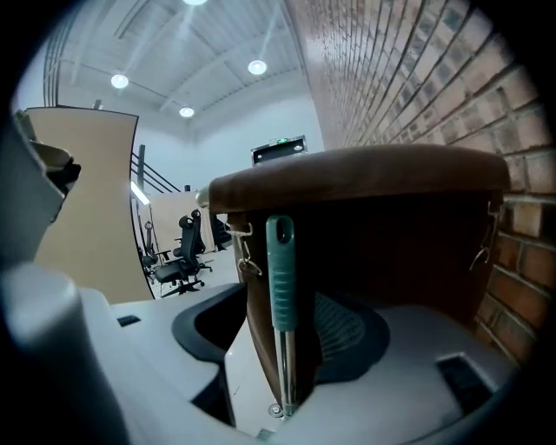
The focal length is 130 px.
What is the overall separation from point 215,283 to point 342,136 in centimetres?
268.9

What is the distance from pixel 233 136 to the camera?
4.179m

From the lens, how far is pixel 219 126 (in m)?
4.221

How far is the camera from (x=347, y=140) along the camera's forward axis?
3.458 feet

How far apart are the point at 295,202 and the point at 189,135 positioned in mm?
6897

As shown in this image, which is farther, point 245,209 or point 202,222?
point 202,222

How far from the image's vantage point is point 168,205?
2.573m

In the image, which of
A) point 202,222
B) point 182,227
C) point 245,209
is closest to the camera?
point 245,209

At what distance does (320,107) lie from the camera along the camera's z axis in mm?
2272

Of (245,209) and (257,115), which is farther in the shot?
(257,115)

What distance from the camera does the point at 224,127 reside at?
4.181 metres

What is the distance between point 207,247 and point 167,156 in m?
3.719

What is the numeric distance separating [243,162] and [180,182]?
2518 mm

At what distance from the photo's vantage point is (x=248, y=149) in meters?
4.157

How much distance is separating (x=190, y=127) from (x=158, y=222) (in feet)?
15.945

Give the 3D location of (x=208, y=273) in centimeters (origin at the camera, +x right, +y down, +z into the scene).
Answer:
(-136.8, 102.4, 229.3)

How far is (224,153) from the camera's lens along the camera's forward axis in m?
4.394

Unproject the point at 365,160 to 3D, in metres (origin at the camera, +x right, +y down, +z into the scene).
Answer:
(0.055, -0.038, 0.070)

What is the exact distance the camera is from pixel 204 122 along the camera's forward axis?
4.351 meters

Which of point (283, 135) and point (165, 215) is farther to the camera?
point (283, 135)

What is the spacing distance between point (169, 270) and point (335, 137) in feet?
9.488

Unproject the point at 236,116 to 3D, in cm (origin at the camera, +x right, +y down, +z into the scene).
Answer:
(-156.1, -388.3, 397.5)

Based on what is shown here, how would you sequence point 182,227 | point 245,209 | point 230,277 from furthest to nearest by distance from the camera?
point 230,277
point 182,227
point 245,209
